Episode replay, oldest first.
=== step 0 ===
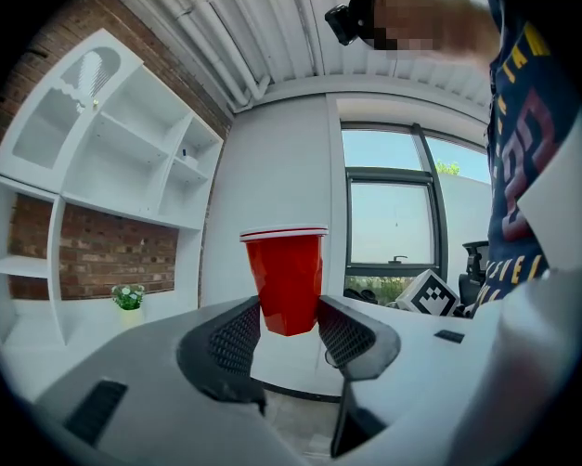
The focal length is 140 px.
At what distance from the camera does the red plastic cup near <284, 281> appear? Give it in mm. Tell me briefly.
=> Somewhere near 98 millimeters.
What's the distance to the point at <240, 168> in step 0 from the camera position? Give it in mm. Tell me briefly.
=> Looks like 1139 millimeters.
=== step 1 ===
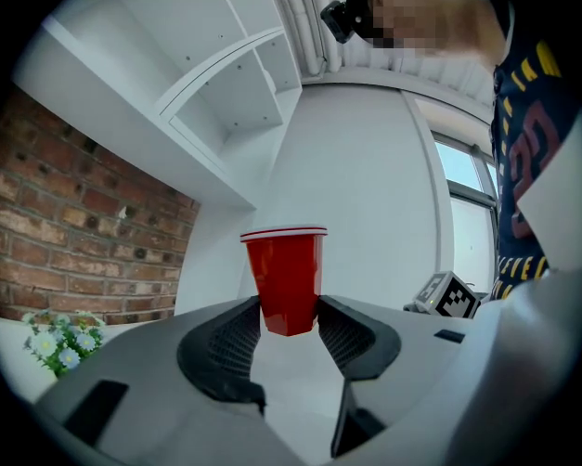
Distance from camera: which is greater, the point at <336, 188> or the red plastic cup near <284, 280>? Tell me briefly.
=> Probably the point at <336, 188>.
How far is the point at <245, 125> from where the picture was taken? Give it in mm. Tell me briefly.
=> Looks like 432 millimeters.
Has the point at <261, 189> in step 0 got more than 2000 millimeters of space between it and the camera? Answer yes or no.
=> No
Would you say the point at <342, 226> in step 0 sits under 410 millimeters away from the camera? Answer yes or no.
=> No
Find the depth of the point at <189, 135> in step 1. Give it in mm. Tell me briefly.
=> It's roughly 153 millimeters from the lens.
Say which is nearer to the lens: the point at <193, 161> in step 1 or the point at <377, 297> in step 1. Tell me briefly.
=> The point at <193, 161> in step 1.
